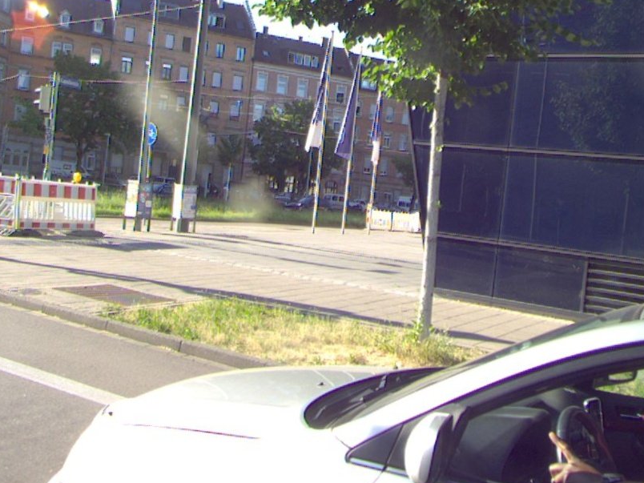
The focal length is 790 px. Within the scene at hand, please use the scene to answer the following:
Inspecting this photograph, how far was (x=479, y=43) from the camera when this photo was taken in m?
7.42

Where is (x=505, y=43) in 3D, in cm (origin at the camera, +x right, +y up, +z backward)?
(173, 179, -736)

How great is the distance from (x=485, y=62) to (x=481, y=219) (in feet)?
13.6

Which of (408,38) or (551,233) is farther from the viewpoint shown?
(551,233)

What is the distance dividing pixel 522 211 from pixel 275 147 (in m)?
66.7

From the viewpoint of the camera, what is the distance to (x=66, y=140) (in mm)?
70522

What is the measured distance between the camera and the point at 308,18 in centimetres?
710

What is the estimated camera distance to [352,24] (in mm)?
6985

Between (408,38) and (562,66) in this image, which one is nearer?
(408,38)

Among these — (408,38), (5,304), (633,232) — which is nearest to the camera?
(408,38)

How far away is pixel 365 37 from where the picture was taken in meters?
7.18

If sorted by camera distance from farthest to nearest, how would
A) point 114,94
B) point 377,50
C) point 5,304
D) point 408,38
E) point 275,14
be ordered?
point 114,94 > point 5,304 > point 377,50 > point 275,14 > point 408,38

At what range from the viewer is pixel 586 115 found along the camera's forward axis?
11.0m

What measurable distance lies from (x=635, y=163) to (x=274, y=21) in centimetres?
601

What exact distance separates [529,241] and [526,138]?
4.73 feet

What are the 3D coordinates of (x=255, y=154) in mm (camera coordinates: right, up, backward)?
(-6534, 8290, -78363)

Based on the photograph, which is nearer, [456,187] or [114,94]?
[456,187]

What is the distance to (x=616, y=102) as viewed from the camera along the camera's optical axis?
35.5ft

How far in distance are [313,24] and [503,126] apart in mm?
5333

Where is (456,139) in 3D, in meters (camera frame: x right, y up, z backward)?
(2.09, 1.51, -12.10)

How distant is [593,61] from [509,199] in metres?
2.24

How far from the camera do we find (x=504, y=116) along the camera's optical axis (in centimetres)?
1172

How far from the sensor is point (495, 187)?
11.8m
